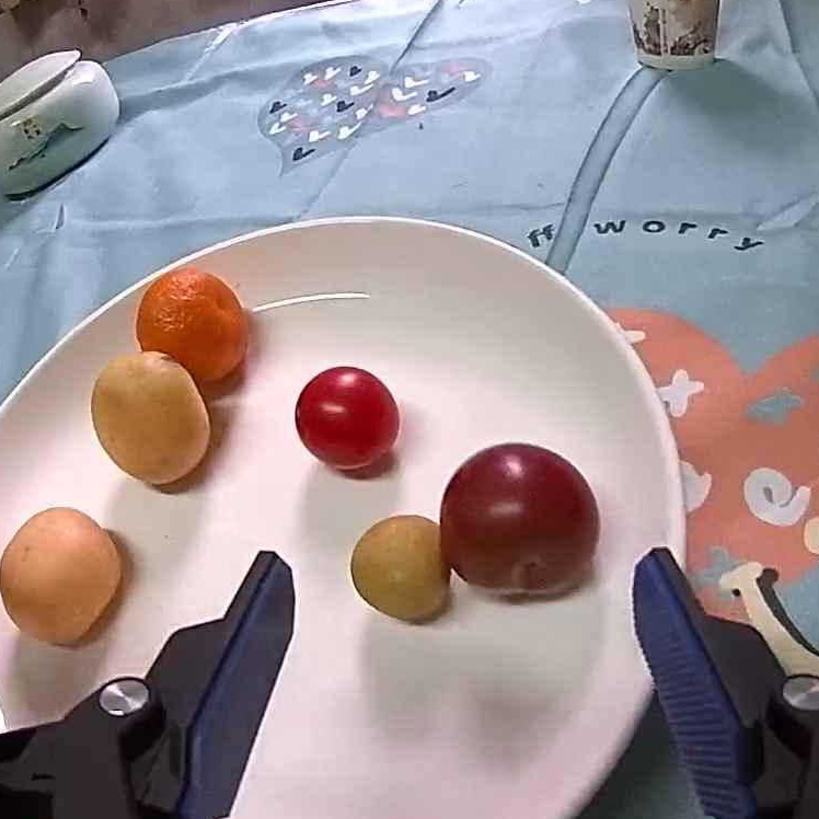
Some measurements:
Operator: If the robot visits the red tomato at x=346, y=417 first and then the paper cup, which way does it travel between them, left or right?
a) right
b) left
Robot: a) right
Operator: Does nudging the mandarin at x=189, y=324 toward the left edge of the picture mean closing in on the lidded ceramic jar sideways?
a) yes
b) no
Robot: a) yes
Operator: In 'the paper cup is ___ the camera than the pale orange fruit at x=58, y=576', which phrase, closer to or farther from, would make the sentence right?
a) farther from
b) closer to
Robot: a) farther from
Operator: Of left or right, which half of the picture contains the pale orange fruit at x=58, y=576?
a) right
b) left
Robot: b) left
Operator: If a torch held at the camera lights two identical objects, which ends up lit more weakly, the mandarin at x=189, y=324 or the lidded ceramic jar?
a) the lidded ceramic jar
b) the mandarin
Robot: a) the lidded ceramic jar
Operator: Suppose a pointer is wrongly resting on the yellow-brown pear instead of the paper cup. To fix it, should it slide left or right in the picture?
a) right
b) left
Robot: a) right
